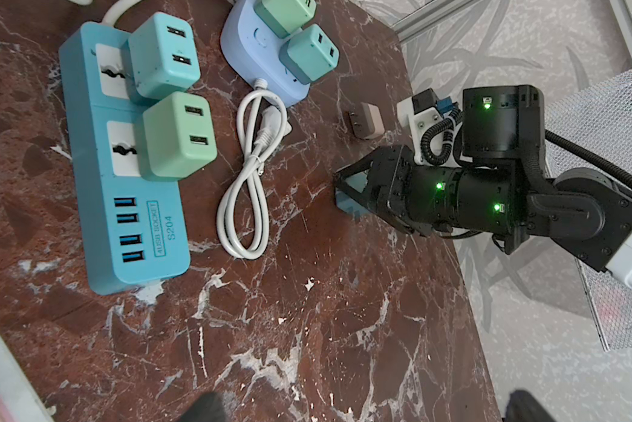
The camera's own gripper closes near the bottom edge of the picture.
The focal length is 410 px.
Question: How far sideways must you move the gripper to be aligned with the teal plug at 309,56?
Answer: 5 cm to the left, roughly.

Question: Along the direction of approach, how far does the teal plug at 309,56 lie ahead of the tips?
Answer: 35 cm or so.

Question: Give the up/down error between the gripper's forward axis and the teal plug at 309,56, measured in the wrist camera view.
Answer: 1 cm up.

